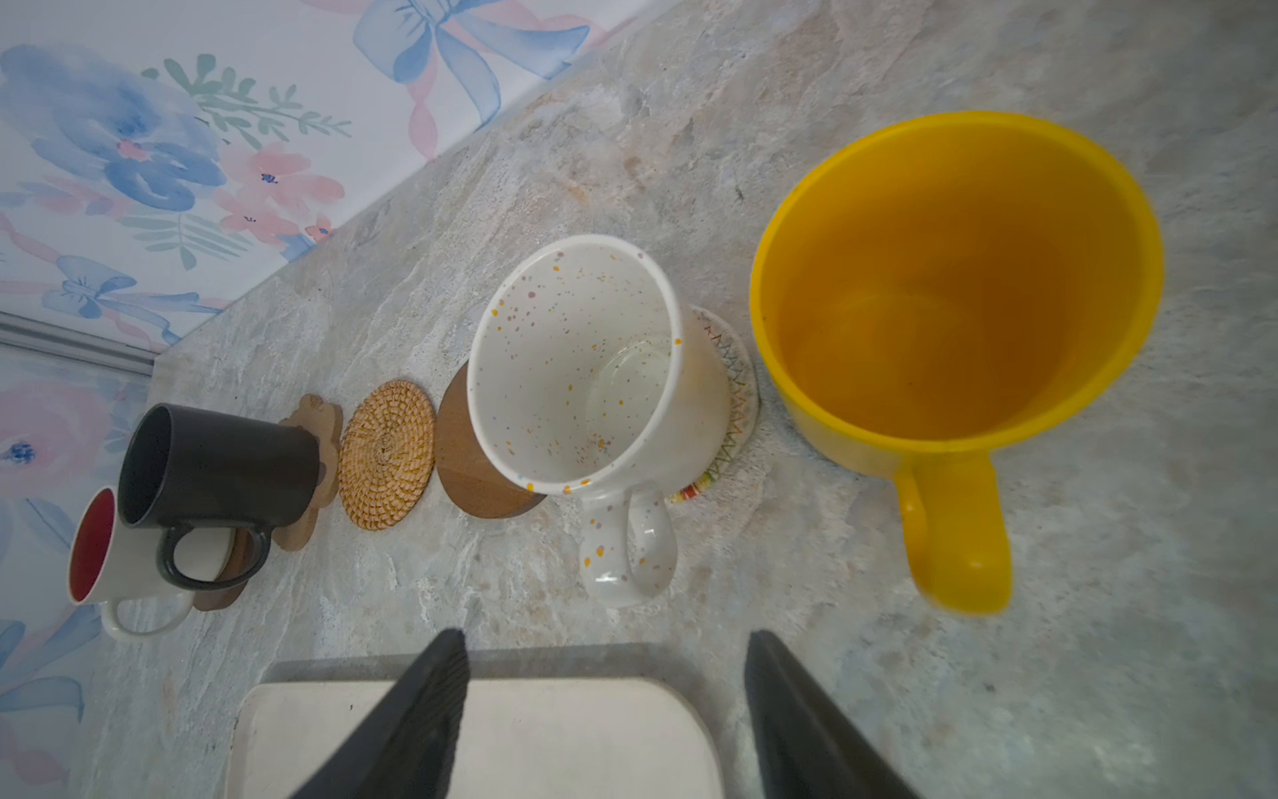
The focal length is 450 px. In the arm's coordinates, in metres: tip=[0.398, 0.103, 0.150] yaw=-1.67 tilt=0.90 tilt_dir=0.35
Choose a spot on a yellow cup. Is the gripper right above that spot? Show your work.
Yellow cup: pixel (902, 289)
Going straight down, the gripper lands at: (739, 599)
Offset right in the image ≈ 0.084 m
Offset up in the image ≈ 0.116 m
Image right, in the arm's axes = (cos(yaw), sin(yaw)) = (cos(-1.67), sin(-1.67)) = (-0.099, -0.995)
Image up, in the arm's axes = (-sin(yaw), cos(yaw)) = (0.995, -0.099)
Move = offset right × image right + offset up × image up = 0.084 × (-0.099, -0.995) + 0.116 × (0.995, -0.099) = (0.107, -0.095) m
New position = tip + move = (0.398, 0.103) + (0.107, -0.095) = (0.505, 0.008) m
Distance to move = √(0.107² + (-0.095)²) = 0.143 m
Lined up (within 0.02 m)? 0.143 ≥ 0.02, so no
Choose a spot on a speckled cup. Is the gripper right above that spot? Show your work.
Speckled cup: pixel (596, 381)
Going straight down, the gripper lands at: (739, 599)
Offset right in the image ≈ -0.065 m
Offset up in the image ≈ 0.106 m
Image right, in the arm's axes = (cos(yaw), sin(yaw)) = (cos(-1.67), sin(-1.67)) = (-0.099, -0.995)
Image up, in the arm's axes = (-sin(yaw), cos(yaw)) = (0.995, -0.099)
Move = offset right × image right + offset up × image up = -0.065 × (-0.099, -0.995) + 0.106 × (0.995, -0.099) = (0.112, 0.054) m
New position = tip + move = (0.398, 0.103) + (0.112, 0.054) = (0.510, 0.157) m
Distance to move = √(0.112² + 0.054²) = 0.124 m
Lined up (within 0.02 m)? 0.124 ≥ 0.02, so no
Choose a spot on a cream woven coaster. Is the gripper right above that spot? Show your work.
Cream woven coaster: pixel (388, 442)
Going straight down, the gripper lands at: (739, 599)
Offset right in the image ≈ -0.254 m
Offset up in the image ≈ 0.098 m
Image right, in the arm's axes = (cos(yaw), sin(yaw)) = (cos(-1.67), sin(-1.67)) = (-0.099, -0.995)
Image up, in the arm's axes = (-sin(yaw), cos(yaw)) = (0.995, -0.099)
Move = offset right × image right + offset up × image up = -0.254 × (-0.099, -0.995) + 0.098 × (0.995, -0.099) = (0.123, 0.243) m
New position = tip + move = (0.398, 0.103) + (0.123, 0.243) = (0.521, 0.346) m
Distance to move = √(0.123² + 0.243²) = 0.272 m
Lined up (within 0.02 m)? 0.272 ≥ 0.02, so no
